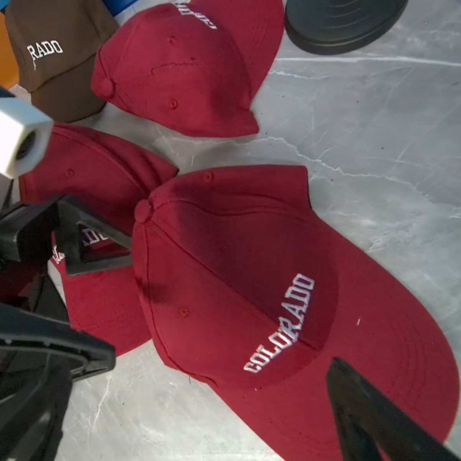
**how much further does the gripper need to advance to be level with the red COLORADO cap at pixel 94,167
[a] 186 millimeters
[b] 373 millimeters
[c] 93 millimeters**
a

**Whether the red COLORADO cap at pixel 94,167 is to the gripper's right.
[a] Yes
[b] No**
b

